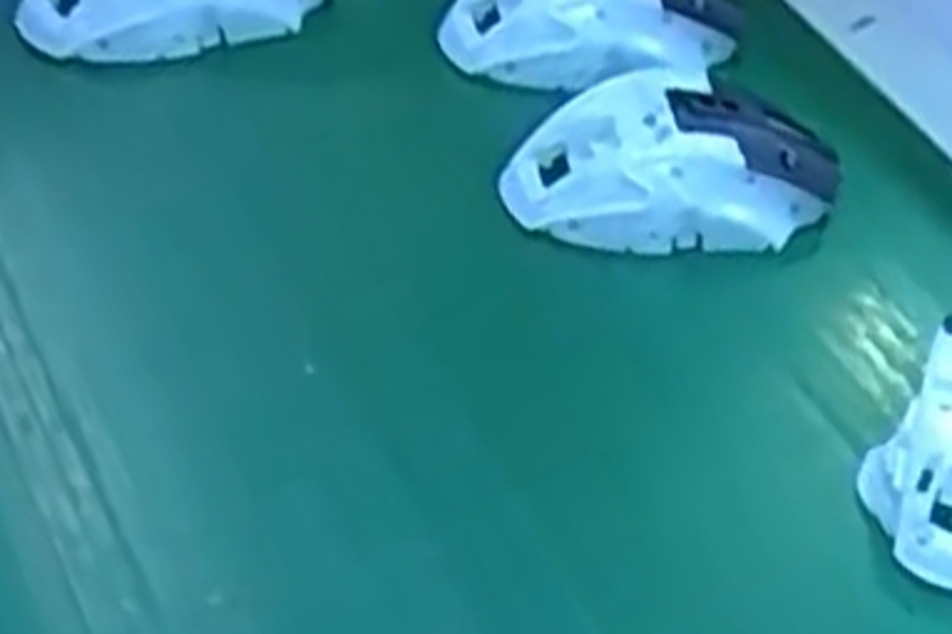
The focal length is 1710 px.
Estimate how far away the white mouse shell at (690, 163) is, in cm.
59.9
